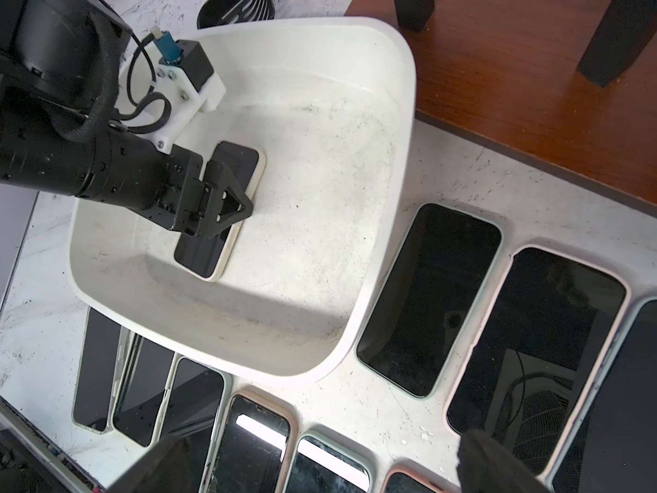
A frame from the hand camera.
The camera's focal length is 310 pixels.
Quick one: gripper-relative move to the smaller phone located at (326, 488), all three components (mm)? Right: 5 mm, down: 192 mm, forward: 104 mm.
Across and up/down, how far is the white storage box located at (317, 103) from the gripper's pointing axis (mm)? Left: 6 mm, up: 90 mm.
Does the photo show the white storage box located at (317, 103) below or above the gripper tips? Above.
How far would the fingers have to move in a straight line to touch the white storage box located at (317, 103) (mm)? About 328 mm.
